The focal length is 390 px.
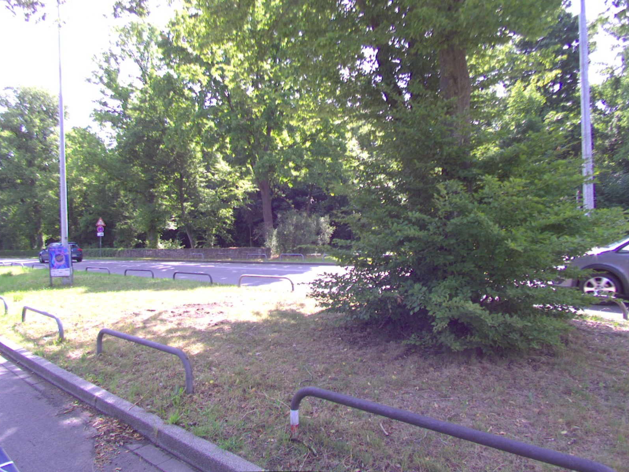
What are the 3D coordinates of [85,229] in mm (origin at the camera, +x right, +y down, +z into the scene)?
(-24794, -703, 40679)

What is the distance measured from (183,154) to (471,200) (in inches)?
1090

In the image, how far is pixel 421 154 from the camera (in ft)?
15.7

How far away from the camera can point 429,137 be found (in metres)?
4.60

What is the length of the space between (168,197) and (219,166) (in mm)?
7833

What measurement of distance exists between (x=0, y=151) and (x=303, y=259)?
45122 mm

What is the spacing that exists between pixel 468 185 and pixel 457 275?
3.05 feet

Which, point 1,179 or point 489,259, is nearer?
point 489,259

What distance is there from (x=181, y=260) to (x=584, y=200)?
2641 centimetres

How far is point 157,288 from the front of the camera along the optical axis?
1011 centimetres

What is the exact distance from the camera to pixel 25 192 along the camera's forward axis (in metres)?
44.9

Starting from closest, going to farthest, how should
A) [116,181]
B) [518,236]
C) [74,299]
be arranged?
[518,236] → [74,299] → [116,181]

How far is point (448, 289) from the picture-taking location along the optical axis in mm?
3816

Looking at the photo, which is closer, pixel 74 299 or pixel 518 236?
pixel 518 236

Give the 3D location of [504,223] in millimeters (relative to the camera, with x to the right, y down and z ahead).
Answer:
(1643, -107, 3560)

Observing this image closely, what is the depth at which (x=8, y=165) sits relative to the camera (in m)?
44.9

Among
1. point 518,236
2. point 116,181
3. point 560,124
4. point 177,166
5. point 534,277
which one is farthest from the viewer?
point 116,181

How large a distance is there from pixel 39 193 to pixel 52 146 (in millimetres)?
6457

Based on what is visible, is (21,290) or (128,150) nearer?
(21,290)

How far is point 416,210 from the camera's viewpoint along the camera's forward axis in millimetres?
4881

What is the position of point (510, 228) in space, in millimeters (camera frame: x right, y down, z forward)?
(1668, -60, 3510)

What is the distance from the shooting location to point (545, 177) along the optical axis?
4.19 meters

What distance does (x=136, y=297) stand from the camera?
8.56 metres
